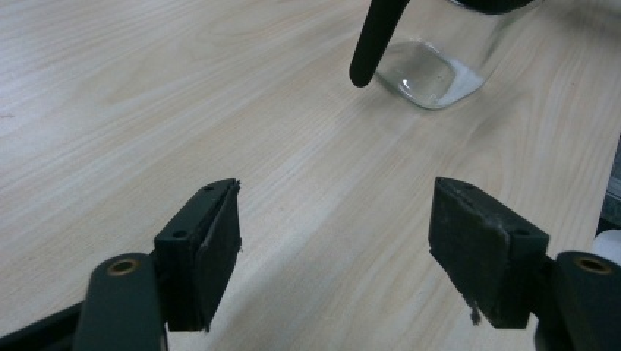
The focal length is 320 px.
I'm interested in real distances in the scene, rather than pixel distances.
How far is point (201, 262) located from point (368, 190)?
109 mm

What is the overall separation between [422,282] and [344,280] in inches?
1.36

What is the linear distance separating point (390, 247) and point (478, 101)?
135 millimetres

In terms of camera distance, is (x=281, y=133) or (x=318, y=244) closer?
(x=318, y=244)

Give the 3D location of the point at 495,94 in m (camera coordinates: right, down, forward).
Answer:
(0.132, -0.058, 0.225)

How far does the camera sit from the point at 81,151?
6.10 inches

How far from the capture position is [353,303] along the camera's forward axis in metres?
0.13

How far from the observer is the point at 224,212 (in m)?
0.08

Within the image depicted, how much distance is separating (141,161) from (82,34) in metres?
0.12

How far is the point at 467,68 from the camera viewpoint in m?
0.23

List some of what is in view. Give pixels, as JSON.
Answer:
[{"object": "glass jar", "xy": [441, 66]}]

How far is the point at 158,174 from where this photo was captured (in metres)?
0.15

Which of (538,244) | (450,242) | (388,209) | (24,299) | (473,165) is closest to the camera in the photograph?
(538,244)

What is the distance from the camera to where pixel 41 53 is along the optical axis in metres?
0.19

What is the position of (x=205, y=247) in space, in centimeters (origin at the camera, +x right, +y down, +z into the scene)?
(-2.3, 1.6, 7.0)

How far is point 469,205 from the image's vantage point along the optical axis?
0.08 m

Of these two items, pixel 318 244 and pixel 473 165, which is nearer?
pixel 318 244

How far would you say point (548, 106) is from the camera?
0.741ft
